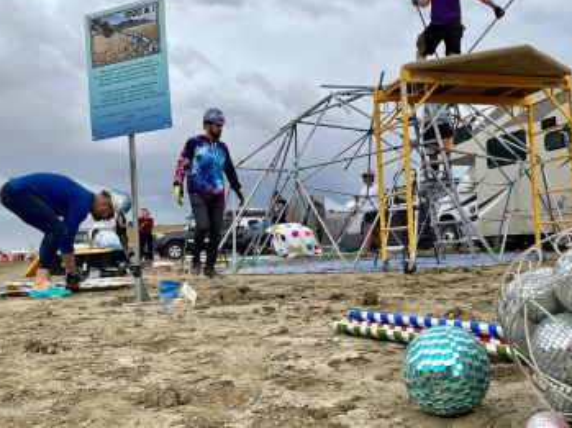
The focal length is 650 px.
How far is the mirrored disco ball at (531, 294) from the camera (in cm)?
166.7
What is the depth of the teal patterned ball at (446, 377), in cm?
182.6
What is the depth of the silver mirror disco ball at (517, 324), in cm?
171.2
